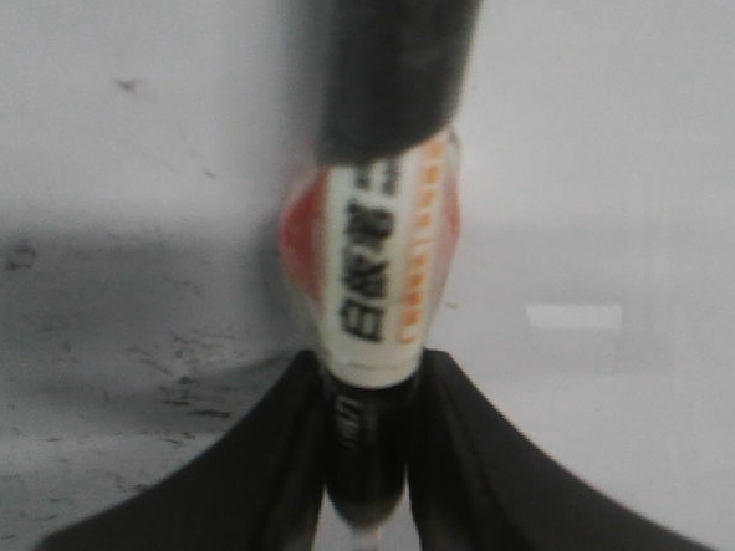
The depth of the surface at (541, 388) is 133 millimeters.
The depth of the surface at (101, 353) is 126 millimeters.
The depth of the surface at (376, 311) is 87 millimeters.
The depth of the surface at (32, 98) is 95 millimeters.
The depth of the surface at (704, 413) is 137 millimeters.
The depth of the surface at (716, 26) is 89 millimeters.
